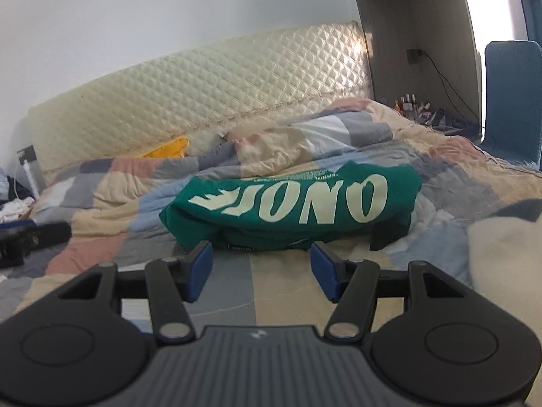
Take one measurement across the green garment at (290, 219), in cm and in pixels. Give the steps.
Actual size: about 14.6 cm
Endpoints: (290, 175), (290, 247)
Size in the image = 247 - 175 = 72 px
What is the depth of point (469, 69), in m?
1.275
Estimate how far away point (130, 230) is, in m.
0.842
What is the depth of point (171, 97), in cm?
147.9
